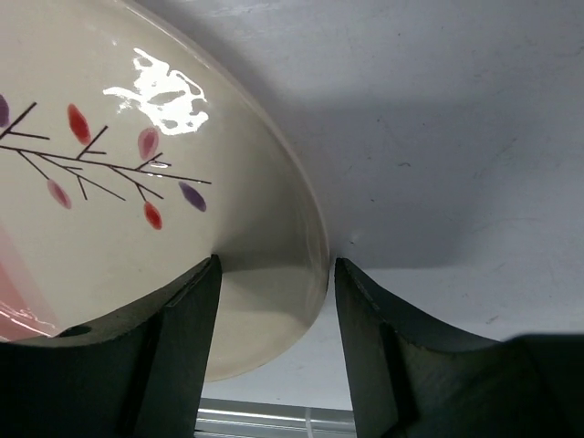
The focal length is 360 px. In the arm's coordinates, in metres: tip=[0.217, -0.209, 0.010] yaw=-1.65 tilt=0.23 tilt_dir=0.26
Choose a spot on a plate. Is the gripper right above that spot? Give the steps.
Plate: pixel (142, 164)
Going straight down, the gripper lands at: (277, 260)
Gap right in the image ≈ -0.047 m
Gap up in the image ≈ 0.044 m
Image right, in the arm's axes = (cos(yaw), sin(yaw)) = (cos(-1.65), sin(-1.65)) = (-0.079, -0.997)
Image up, in the arm's axes = (-sin(yaw), cos(yaw)) = (0.997, -0.079)
Move = gap right × image right + gap up × image up = -0.047 × (-0.079, -0.997) + 0.044 × (0.997, -0.079) = (0.048, 0.043) m
Target = tip + move = (0.217, -0.209) + (0.048, 0.043) = (0.265, -0.166) m
Distance to move = √(0.048² + 0.043²) = 0.064 m
Lined up (within 0.02 m)? 0.064 ≥ 0.02, so no
